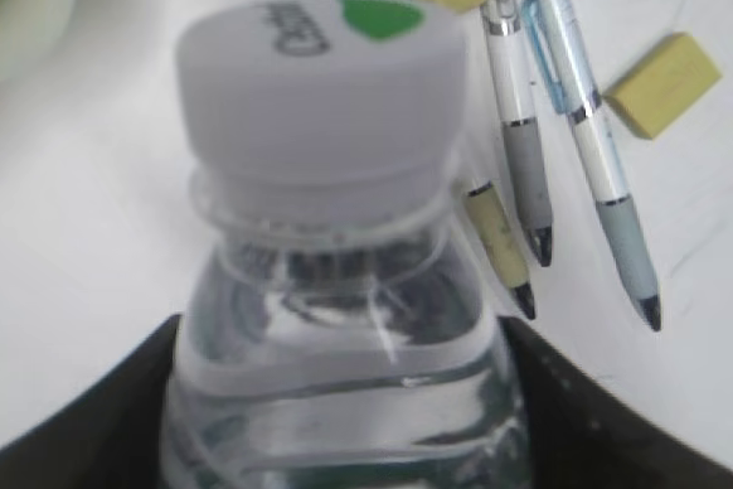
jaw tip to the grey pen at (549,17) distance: 0.142m
